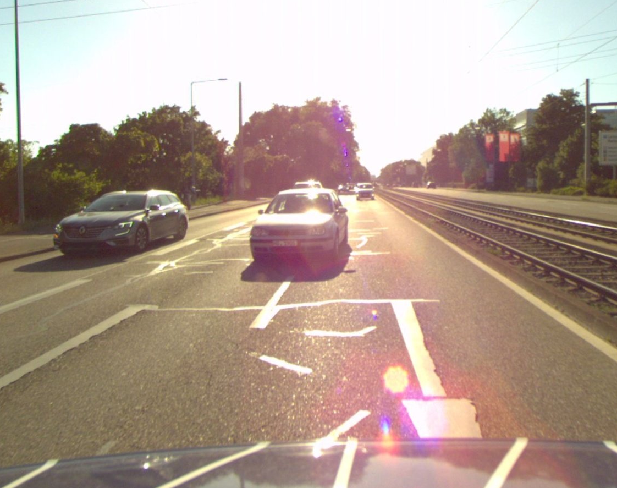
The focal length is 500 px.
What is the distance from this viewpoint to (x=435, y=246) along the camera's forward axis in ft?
40.0

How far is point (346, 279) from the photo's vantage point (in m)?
8.72

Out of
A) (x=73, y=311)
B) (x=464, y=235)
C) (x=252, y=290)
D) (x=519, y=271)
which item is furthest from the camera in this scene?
(x=464, y=235)

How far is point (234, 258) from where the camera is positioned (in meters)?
11.6

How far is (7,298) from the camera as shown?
8.42 metres

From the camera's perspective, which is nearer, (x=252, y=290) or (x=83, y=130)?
(x=252, y=290)

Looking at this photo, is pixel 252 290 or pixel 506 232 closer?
pixel 252 290

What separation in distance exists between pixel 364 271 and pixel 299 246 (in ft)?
4.23

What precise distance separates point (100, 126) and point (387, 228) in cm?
1369

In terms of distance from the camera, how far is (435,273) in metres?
8.79

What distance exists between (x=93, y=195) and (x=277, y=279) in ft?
76.6

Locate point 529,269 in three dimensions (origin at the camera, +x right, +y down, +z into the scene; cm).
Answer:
(427, 47, 930)

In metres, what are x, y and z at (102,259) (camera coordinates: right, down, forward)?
(-4.71, 0.31, 12.27)

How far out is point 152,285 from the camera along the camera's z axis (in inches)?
355

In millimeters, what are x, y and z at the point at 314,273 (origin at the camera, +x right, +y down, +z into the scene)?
(169, 522, 9436)

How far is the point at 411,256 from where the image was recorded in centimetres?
1084

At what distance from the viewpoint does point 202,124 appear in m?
46.7

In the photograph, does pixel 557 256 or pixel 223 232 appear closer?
pixel 557 256

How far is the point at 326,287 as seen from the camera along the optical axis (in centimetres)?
809

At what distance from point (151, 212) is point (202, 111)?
38075mm

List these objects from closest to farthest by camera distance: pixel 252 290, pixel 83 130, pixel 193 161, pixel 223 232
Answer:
pixel 252 290
pixel 223 232
pixel 83 130
pixel 193 161

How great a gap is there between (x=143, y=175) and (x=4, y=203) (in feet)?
86.2

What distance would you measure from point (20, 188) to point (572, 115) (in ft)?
218
